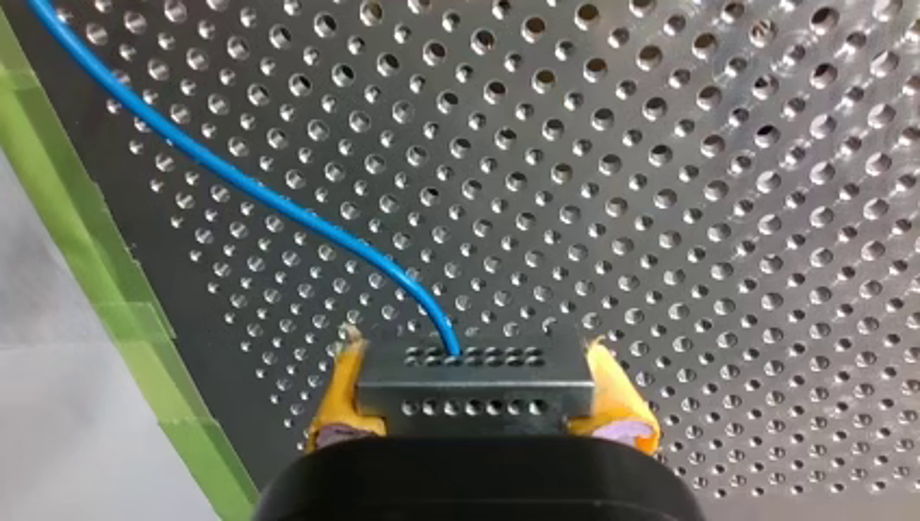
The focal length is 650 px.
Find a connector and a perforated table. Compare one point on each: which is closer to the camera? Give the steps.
Connector: pixel (474, 396), depth ≈ 11.3 cm
Perforated table: pixel (740, 163), depth ≈ 26.8 cm
Depths: 11.3 < 26.8
Answer: connector
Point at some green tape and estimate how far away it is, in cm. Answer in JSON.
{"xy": [77, 242], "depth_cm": 34.3}
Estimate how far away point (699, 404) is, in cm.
33.9
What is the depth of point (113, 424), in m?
0.429
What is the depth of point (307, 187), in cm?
30.3
